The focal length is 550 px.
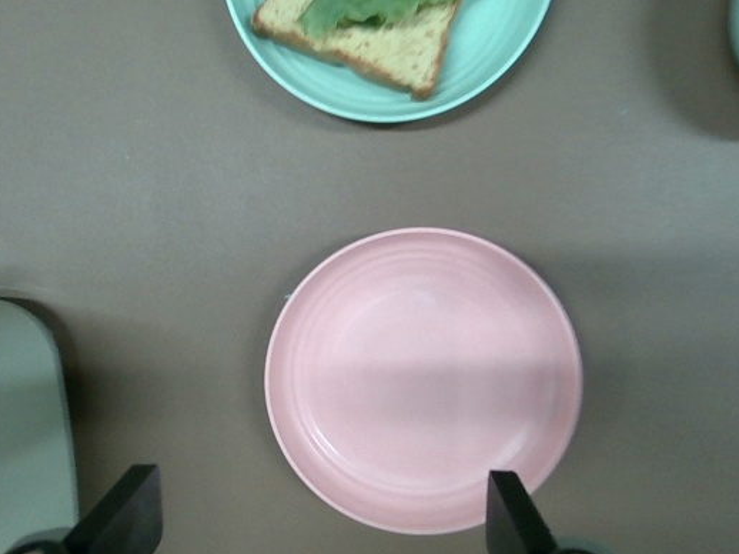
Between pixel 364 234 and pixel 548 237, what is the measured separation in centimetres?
12.0

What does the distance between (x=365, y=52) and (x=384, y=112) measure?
0.119ft

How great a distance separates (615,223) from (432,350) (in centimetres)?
14.4

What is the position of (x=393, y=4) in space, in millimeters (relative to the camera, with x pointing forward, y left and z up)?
(315, -13, 154)

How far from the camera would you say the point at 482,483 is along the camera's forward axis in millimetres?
371

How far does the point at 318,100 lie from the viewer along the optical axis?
1.122 ft

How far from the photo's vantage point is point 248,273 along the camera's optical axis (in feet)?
1.219

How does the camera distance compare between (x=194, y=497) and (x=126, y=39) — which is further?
(x=194, y=497)

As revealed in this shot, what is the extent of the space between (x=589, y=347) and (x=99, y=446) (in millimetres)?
347

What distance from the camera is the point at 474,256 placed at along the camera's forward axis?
353mm

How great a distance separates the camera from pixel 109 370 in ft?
1.249

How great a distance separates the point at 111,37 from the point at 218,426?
0.269 metres

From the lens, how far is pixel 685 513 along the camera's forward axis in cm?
37.4

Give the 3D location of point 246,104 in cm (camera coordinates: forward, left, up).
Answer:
(36.0, 8.0, 11.2)

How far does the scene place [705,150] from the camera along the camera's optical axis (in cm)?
35.2

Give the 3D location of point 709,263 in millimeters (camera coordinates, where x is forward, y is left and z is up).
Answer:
(358, -219, 9)

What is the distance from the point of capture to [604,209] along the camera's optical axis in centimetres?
35.8

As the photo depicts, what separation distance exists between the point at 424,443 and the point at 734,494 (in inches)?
8.33

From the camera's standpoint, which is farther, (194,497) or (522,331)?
(194,497)

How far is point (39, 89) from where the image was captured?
0.364m
